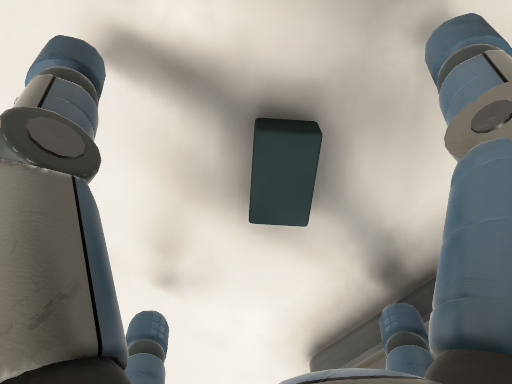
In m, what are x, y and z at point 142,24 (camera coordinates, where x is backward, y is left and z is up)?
(-0.147, 0.048, 0.070)

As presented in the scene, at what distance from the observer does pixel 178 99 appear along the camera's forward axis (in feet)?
0.53

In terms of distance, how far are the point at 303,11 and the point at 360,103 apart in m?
0.05

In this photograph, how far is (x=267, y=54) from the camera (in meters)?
0.15

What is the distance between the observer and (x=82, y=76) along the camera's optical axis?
0.10m

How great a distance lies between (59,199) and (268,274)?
0.16 metres

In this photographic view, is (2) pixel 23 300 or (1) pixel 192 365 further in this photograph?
(1) pixel 192 365

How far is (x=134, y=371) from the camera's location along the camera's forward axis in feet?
0.48

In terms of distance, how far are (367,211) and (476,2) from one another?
10.4cm

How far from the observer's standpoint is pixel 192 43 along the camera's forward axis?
0.15m

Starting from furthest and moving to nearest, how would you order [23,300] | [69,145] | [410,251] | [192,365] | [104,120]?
1. [192,365]
2. [410,251]
3. [104,120]
4. [69,145]
5. [23,300]

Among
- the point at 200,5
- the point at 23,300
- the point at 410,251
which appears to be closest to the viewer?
the point at 23,300

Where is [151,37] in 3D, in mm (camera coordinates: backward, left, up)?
(-149, 45, 66)

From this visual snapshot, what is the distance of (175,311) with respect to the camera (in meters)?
0.23

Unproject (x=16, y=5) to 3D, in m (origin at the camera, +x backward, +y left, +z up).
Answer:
(-0.144, 0.099, 0.077)

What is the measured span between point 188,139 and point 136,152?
28 millimetres

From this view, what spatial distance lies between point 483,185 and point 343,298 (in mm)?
175

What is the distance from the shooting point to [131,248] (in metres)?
0.20

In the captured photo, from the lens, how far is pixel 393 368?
14.6cm

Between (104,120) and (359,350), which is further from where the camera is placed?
(359,350)

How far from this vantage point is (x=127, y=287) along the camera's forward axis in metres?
0.22

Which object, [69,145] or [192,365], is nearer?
[69,145]

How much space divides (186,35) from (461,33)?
0.338 ft
